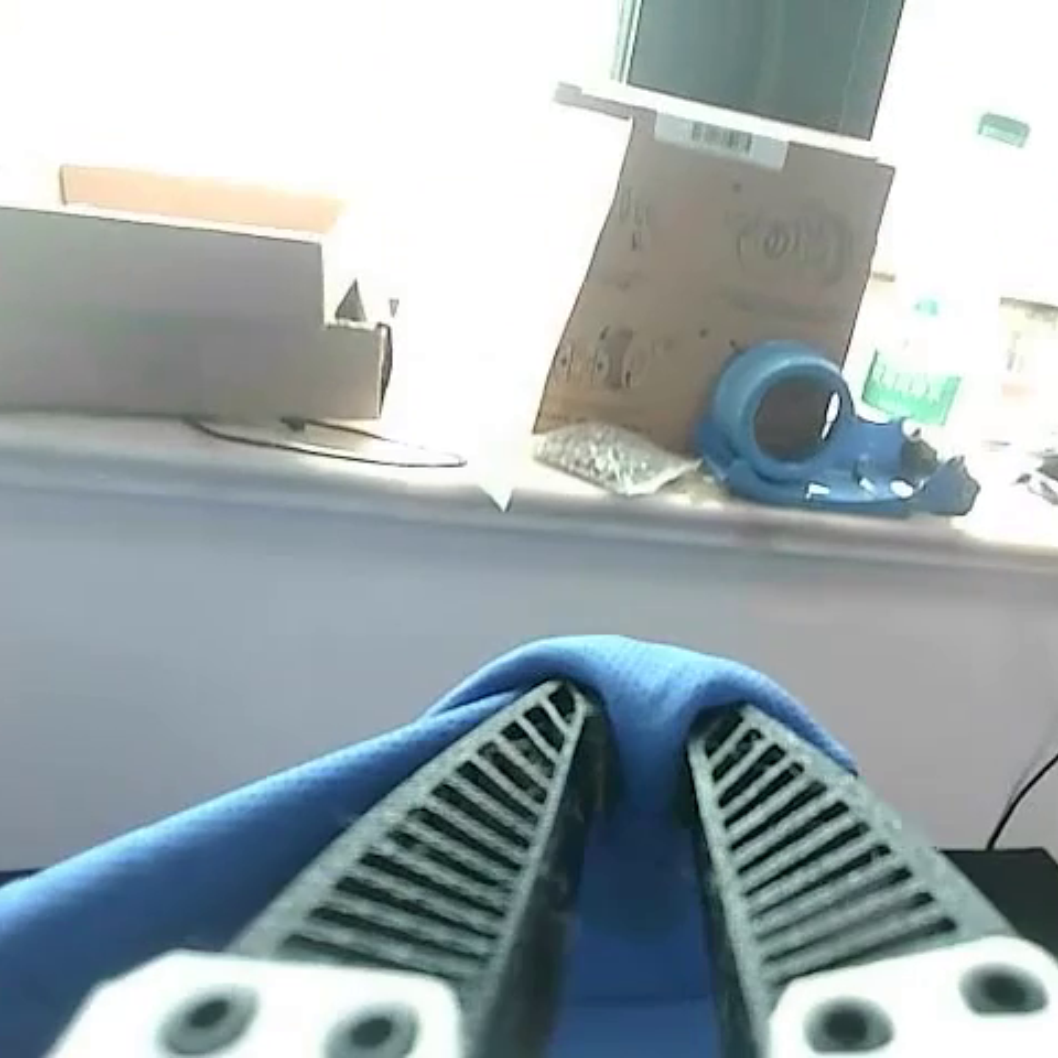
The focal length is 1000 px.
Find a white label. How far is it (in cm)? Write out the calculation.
Location: (706, 137)
Edges: (655, 125), (785, 156)
Size in the image = sqrt((785 - 655)^2 + (156 - 125)^2) = 134 px
Real size: about 7.8 cm
Depth = focal length * real size / size in the image = 1000 * 7.8 / 134 = 58.2 cm
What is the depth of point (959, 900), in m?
0.087
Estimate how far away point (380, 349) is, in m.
0.527
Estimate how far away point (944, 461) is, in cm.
61.5
